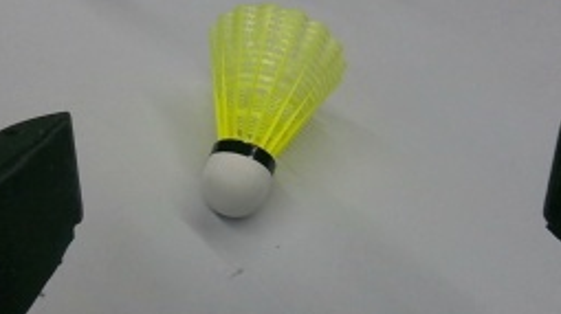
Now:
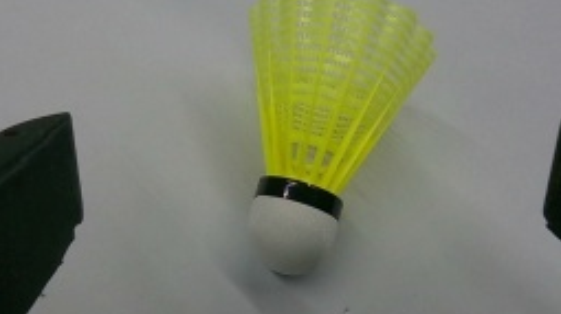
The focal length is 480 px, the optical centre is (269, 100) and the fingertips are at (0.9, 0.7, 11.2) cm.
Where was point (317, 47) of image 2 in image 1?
[257, 47]
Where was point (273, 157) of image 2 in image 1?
[224, 126]
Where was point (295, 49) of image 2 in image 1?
[242, 50]
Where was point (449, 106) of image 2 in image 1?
[365, 114]
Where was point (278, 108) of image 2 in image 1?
[228, 93]
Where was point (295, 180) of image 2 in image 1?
[240, 141]
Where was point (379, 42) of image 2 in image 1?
[302, 47]
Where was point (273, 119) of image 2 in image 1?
[224, 100]
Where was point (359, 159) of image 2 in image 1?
[288, 131]
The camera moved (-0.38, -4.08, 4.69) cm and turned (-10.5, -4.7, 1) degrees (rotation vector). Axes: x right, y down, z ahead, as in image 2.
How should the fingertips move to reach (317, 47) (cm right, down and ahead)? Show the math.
Same point in image 1: (257, 47)
Lens distortion: small
Without the rotation = (257, 47) rotated by (10.5, 4.7, -1) degrees = (295, -45)
Shift in y = -45 − 47 = -92 px
Pixels from centre = -45 − 100 = -145 px
Depth = (focal length × move down − pixels from centre × move ahead) / shift = (480 × (-4.08) − (-145) × 4.69) / (-92) = (-1958.4 − (-680.05)) / (-92) = -1278.35 / (-92) = 13.9 cm
Right of the camera = (x − centre x) × depth / focal length = (317 − 269) × 13.9 / 480 = 1.4 cm
Down from the camera = (y − centre y) × depth / focal length = (47 − 100) × 13.9 / 480 = -1.5 cm
Offset = (right, down, depth) − fingertips = (1.4, -1.5, 13.9) − (0.9, 0.7, 11.2) = (0.5, -2.2, 2.7) cm
Between the fingers? no
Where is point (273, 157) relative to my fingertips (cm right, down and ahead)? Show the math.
Same point in image 1: (224, 126)
Lens distortion: small
Without the rotation = (224, 126) rotated by (10.5, 4.7, -1) degrees = (263, 38)
Shift in y = 38 − 157 = -119 px
Pixels from centre = 38 − 100 = -62 px
Depth = (focal length × move down − pixels from centre × move ahead) / shift = (480 × (-4.08) − (-62) × 4.69) / (-119) = (-1958.4 − (-290.78)) / (-119) = -1667.62 / (-119) = 14.0 cm
Right of the camera = (x − centre x) × depth / focal length = (273 − 269) × 14.0 / 480 = 0.1 cm
Down from the camera = (y − centre y) × depth / focal length = (157 − 100) × 14.0 / 480 = 1.7 cm
Offset = (right, down, depth) − fingertips = (0.1, 1.7, 14.0) − (0.9, 0.7, 11.2) = (-0.8, 1.0, 2.8) cm
Between the fingers? no
